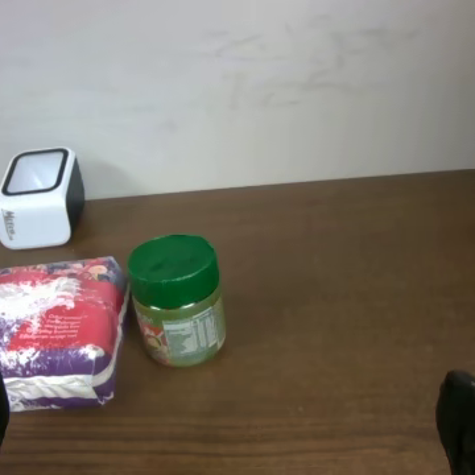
Determine if the end effector, advanced 500 mm along its pointing direction, would still be short of the green cap. Yes or no? Answer: no
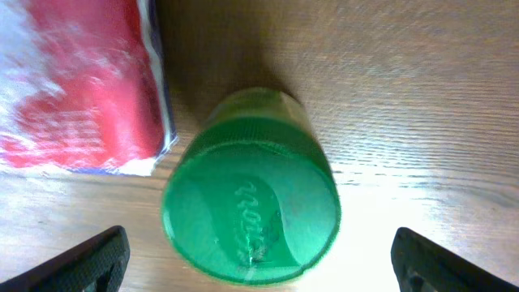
Determine if the end effector, advanced 50 mm along its pointing direction, would still be short of the red-pink pack. Yes or no? Answer: no
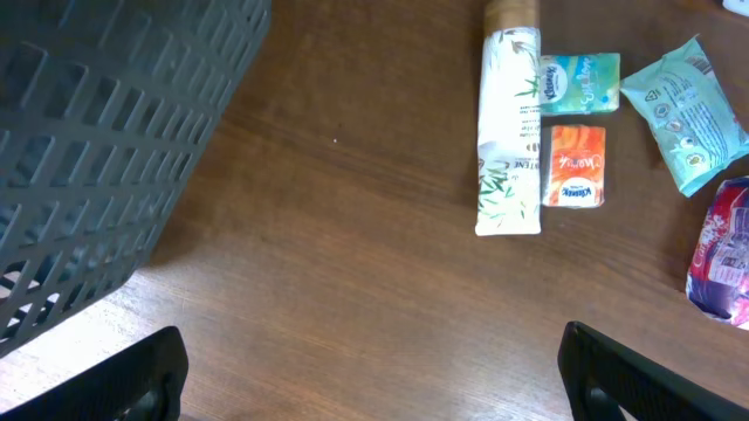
Determine if the end effector, advanced 90 mm along its pointing direction, would still be short of the dark grey lattice basket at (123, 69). Yes or no? Answer: yes
